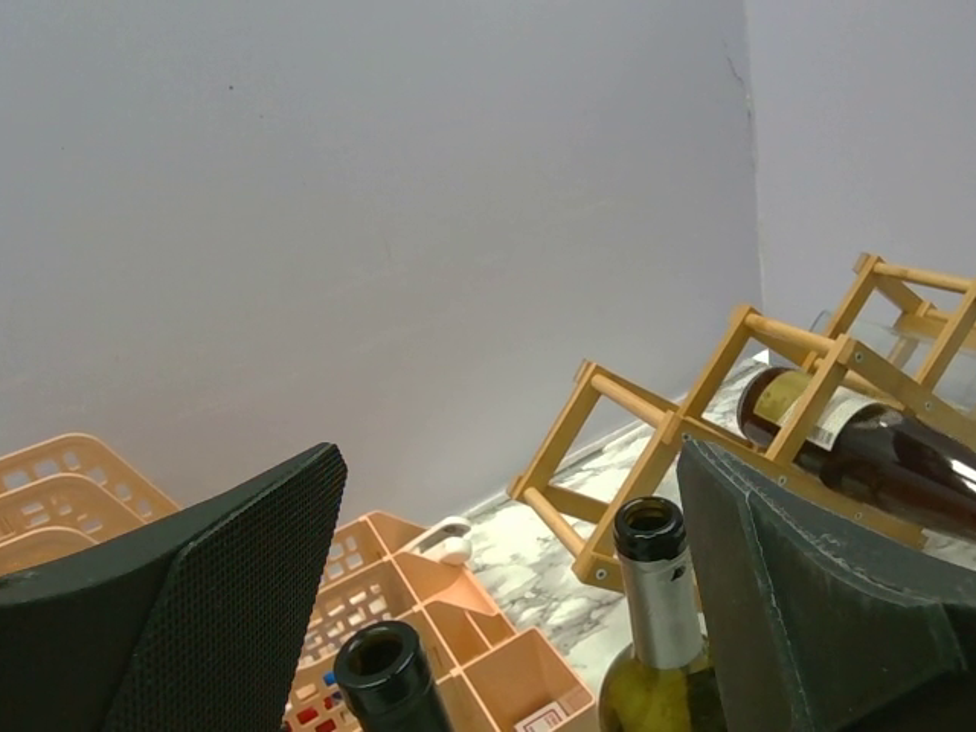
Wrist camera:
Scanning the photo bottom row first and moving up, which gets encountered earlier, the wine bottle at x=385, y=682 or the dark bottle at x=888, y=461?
the wine bottle
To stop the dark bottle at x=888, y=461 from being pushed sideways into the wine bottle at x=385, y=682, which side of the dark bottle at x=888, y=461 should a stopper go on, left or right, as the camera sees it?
left
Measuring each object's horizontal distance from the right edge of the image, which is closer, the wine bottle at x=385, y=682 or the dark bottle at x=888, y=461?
the dark bottle
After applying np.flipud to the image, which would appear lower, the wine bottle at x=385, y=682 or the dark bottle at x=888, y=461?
the dark bottle
